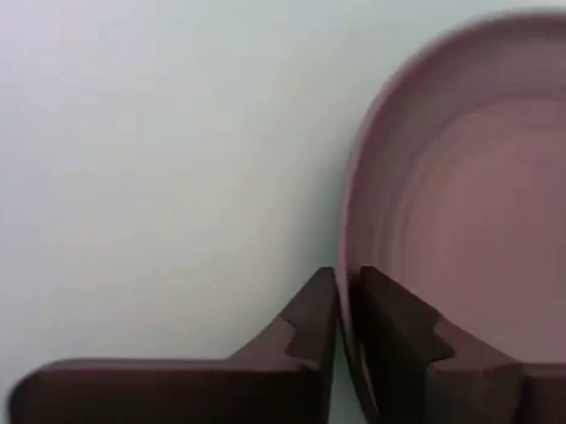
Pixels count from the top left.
<question>I want the one farther from the camera, the spot at pixel (553, 127) or the spot at pixel (275, 325).</question>
<answer>spot at pixel (553, 127)</answer>
<question>Determine the distance from the spot at pixel (137, 44) to the spot at pixel (275, 325). Use millimetres. Leave out the unit.</question>
<answer>86</answer>
<question>What depth does the camera see the spot at pixel (309, 346) at in millimetres? Leave out the unit.</question>
<answer>61</answer>
<question>Could you figure out which of the spot at pixel (38, 226) and the spot at pixel (234, 107) is farther away?</question>
<answer>spot at pixel (234, 107)</answer>
<question>camera to the spot at pixel (137, 44) distance pls
Use millimetres. Leave out the unit.</question>
<answer>108</answer>
<question>Range to the spot at pixel (316, 197) in millimetres? Leave out the unit.</question>
<answer>107</answer>
